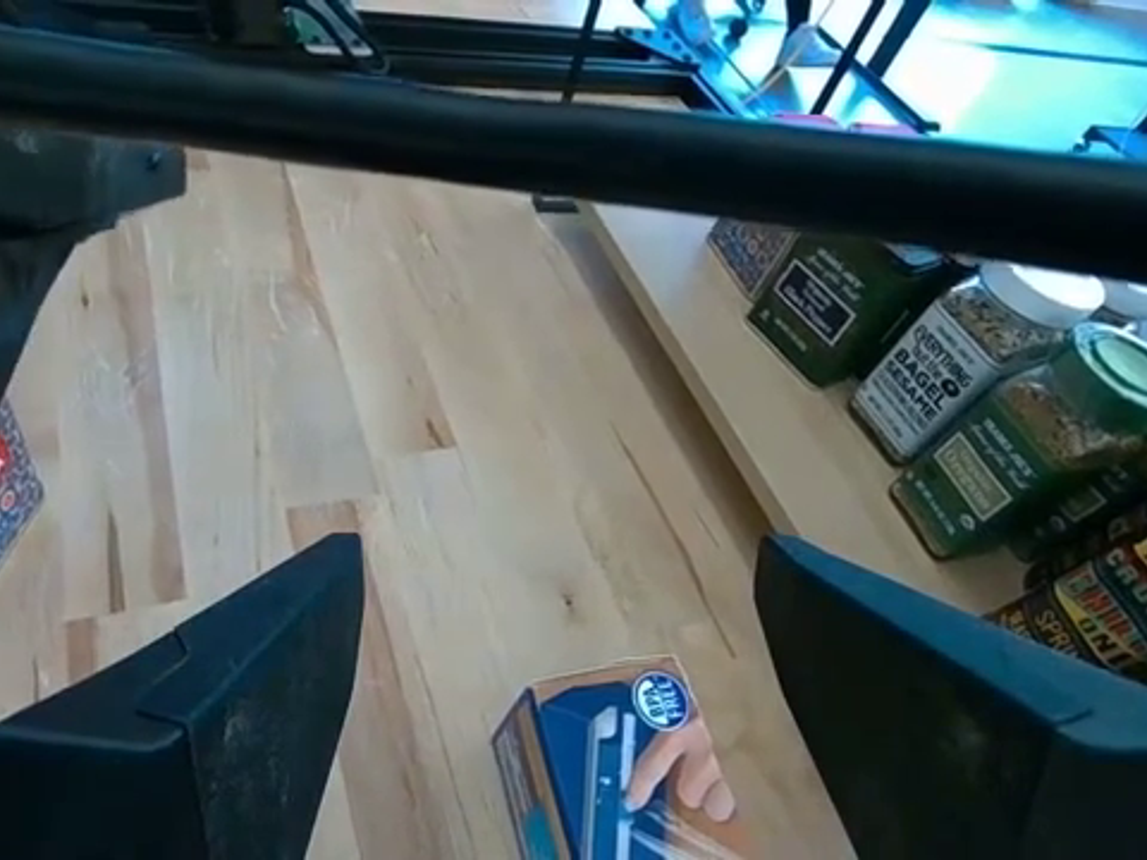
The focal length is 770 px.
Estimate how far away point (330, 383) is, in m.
0.389
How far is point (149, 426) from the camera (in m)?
0.350
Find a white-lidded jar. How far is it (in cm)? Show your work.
Location: (995, 323)
Endpoints: (939, 296), (999, 377)
Apparent span = sqrt((999 - 939)^2 + (377 - 296)^2) = 101 px
True span: about 4.3 cm
Depth = focal length * true span / apparent span = 770 * 4.3 / 101 = 32.8 cm
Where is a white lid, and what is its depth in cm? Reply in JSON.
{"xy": [1055, 297], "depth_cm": 29.9}
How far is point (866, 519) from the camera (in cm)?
35.0
